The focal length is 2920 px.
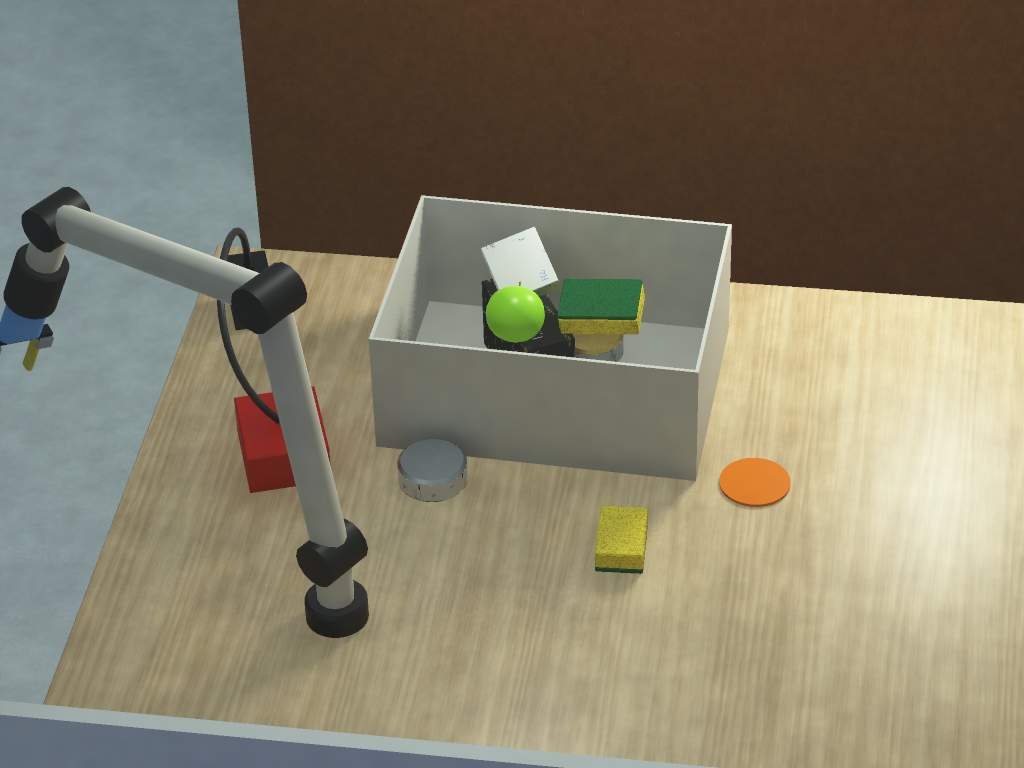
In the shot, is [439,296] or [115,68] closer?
[439,296]

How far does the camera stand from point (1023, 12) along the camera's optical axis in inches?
150.92

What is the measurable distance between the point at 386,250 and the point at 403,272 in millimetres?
590

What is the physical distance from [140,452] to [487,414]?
43.9 cm

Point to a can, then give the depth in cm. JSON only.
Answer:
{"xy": [432, 470], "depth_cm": 352.9}

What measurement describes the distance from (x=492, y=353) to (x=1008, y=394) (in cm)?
67.4

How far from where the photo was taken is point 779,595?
11.143 feet

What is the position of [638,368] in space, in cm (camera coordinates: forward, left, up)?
(346.2, -15.0, 1.8)

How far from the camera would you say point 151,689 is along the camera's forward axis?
3301 millimetres

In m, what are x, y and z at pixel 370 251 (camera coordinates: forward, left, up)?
(4.246, 0.206, 0.193)

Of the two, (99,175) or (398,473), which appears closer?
(398,473)

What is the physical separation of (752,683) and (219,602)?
629 mm

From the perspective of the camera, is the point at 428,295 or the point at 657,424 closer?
the point at 657,424

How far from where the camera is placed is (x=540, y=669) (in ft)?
10.864

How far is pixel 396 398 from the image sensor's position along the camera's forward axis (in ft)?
11.691

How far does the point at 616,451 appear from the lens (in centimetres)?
355.0

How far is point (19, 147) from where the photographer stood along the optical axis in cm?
565.5

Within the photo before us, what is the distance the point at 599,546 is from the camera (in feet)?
11.239
